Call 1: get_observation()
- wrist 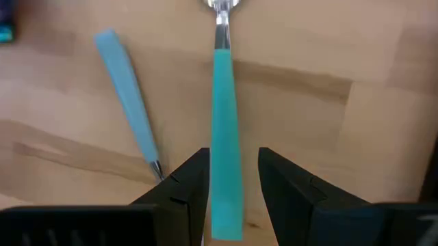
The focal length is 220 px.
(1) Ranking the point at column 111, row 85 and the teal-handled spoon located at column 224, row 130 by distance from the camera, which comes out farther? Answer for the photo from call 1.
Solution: The point at column 111, row 85, I'd say.
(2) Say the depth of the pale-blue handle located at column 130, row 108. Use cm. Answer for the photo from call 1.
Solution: Its depth is about 14.5 centimetres.
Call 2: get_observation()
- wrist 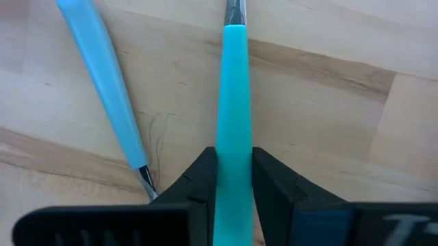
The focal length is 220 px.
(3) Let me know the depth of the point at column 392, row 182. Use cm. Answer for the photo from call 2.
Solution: Roughly 10.1 centimetres.
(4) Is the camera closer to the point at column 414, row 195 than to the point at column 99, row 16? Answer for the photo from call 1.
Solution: Yes.
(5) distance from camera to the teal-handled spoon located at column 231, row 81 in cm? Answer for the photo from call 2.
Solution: 9.2 centimetres, roughly.
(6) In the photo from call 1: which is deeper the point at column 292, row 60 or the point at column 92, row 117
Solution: The point at column 92, row 117 is farther.
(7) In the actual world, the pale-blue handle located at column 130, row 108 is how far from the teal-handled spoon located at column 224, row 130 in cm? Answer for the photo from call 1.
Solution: Around 6.4 centimetres, point to point.
